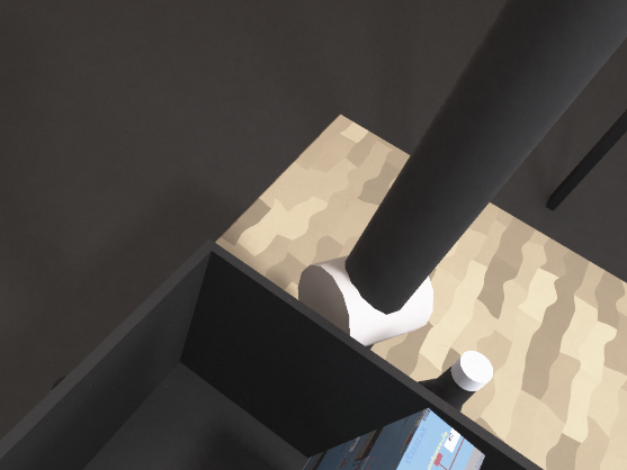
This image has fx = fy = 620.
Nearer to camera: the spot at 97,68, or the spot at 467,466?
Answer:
the spot at 467,466
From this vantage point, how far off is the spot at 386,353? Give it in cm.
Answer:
80.9cm
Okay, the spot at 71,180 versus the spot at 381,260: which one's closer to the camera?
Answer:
the spot at 381,260
